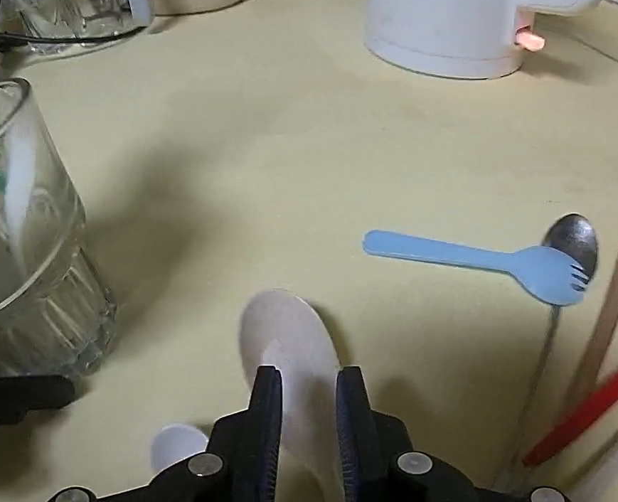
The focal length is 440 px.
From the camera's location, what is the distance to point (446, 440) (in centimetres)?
13.8

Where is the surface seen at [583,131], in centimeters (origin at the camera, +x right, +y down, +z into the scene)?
(18.9, -8.4, 25.2)

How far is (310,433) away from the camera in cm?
14.1

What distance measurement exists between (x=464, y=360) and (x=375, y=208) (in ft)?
0.291

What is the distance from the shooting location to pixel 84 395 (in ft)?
0.517

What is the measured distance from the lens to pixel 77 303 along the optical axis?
148 mm

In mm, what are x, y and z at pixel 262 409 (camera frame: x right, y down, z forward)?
(-11, 36, 96)

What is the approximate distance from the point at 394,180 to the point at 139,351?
151 mm

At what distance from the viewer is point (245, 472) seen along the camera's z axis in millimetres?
76

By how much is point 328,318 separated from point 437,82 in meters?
0.213

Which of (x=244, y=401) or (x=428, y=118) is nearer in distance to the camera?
(x=244, y=401)

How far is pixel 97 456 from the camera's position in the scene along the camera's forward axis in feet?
0.460

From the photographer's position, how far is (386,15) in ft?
0.971

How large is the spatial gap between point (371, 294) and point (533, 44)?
242mm

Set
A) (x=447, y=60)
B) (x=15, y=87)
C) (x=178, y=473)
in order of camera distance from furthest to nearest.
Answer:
(x=447, y=60) → (x=15, y=87) → (x=178, y=473)

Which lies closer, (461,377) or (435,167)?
(461,377)

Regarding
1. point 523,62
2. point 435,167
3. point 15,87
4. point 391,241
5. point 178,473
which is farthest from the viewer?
point 523,62

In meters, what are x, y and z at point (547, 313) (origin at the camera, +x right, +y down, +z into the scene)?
(0.102, 0.026, 0.166)

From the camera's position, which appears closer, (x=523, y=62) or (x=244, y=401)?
(x=244, y=401)

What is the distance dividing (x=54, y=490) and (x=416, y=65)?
342 millimetres

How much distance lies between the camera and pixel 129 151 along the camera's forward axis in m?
0.269

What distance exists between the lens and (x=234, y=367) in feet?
0.537

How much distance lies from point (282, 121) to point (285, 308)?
5.60 inches
